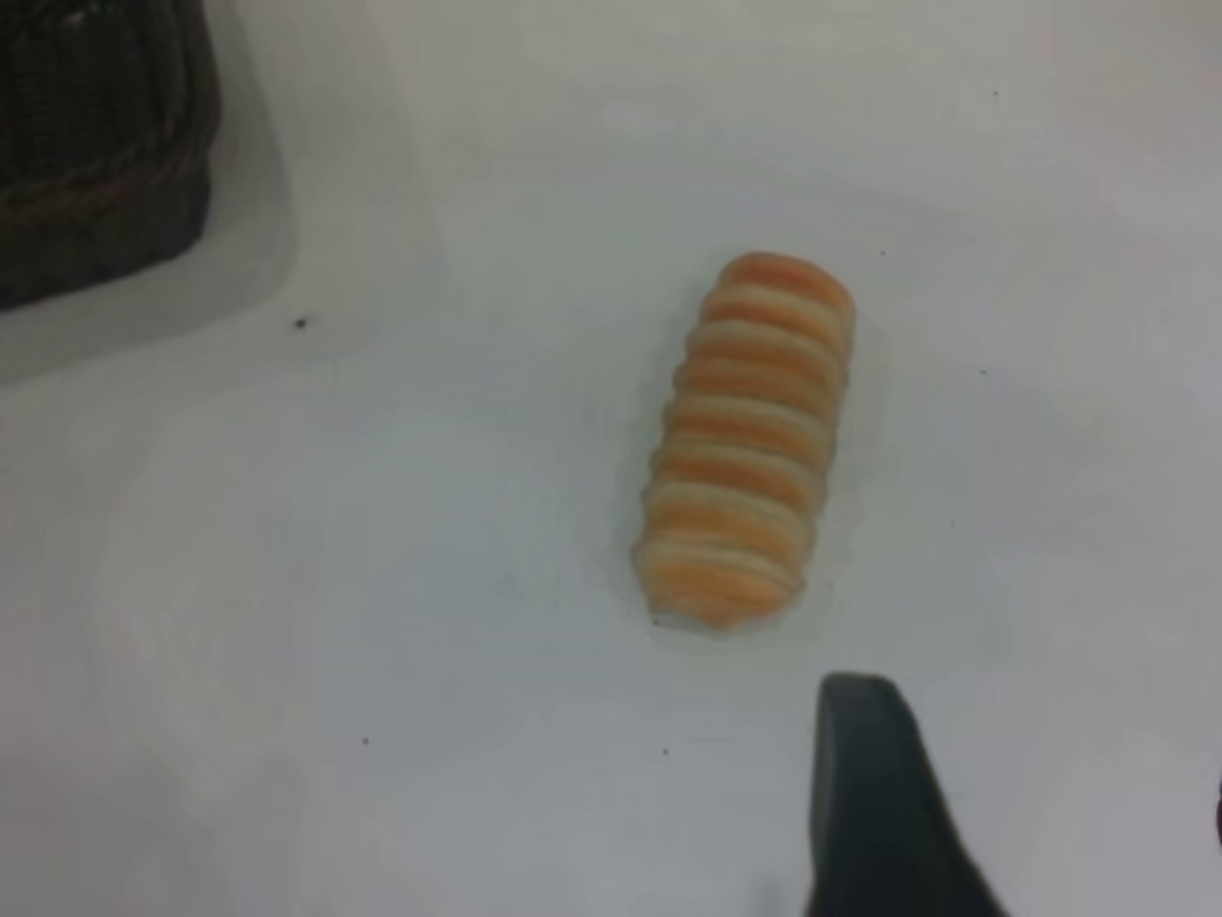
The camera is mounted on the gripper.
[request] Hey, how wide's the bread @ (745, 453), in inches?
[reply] Around 2.4 in.
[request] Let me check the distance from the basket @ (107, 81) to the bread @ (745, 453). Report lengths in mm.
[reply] Around 278 mm.
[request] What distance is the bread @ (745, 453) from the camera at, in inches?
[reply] Around 15.9 in.
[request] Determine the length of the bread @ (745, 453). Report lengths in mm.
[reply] Around 141 mm.
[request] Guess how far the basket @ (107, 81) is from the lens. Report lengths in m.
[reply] Around 0.442 m.
